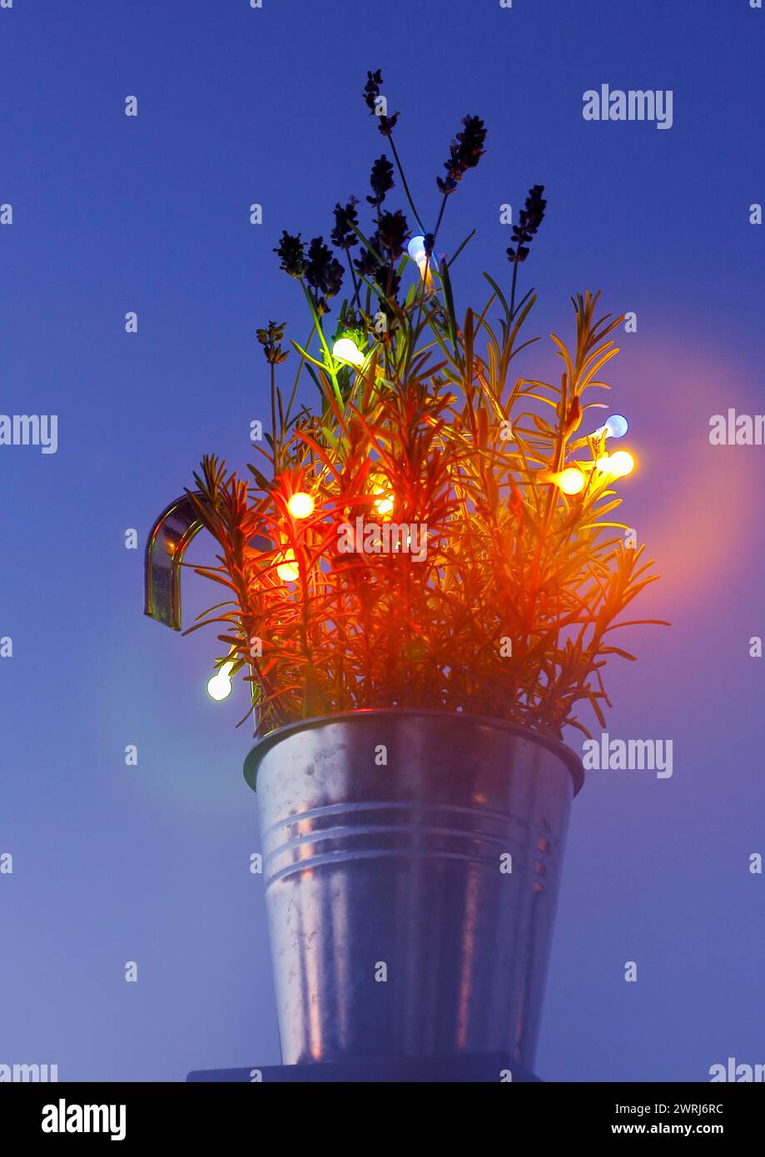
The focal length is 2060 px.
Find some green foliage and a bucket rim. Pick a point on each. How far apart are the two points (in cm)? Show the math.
Green foliage: at (439, 475), depth ≈ 82.5 cm
Bucket rim: at (412, 712), depth ≈ 75.9 cm
Gap in the image plane ≈ 9.1 cm
Depth gap = 82.5 − 75.9 = 6.6 cm
Straight-line distance = √(gap in the image plane² + depth gap²) = √(9.1² + 6.6²) = 11.2 cm
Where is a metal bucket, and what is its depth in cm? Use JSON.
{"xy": [411, 881], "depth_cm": 75.1}
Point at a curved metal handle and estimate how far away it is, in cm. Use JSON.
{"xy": [168, 560], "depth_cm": 84.0}
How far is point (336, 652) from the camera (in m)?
0.817
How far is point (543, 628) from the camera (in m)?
0.820
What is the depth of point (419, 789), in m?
0.756
